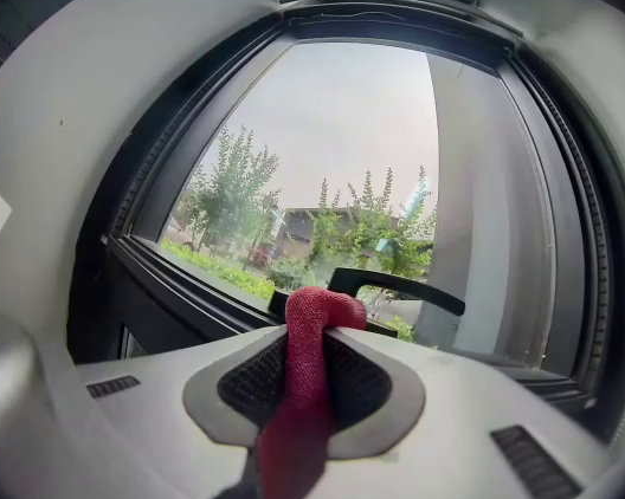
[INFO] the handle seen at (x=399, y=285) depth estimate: 0.149 metres
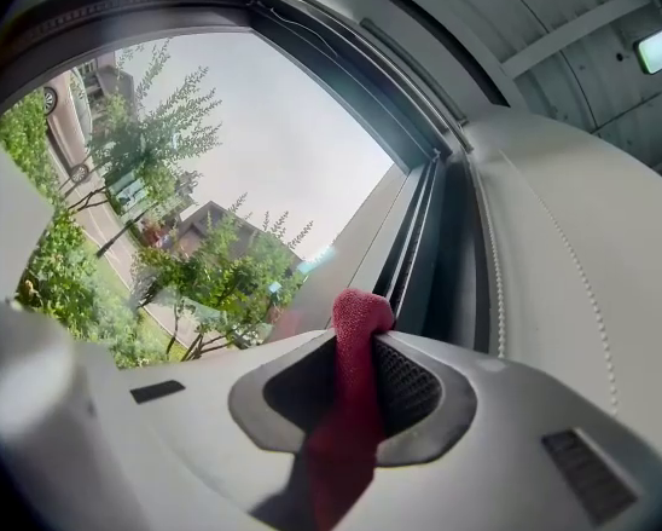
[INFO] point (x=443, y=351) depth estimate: 0.069 metres
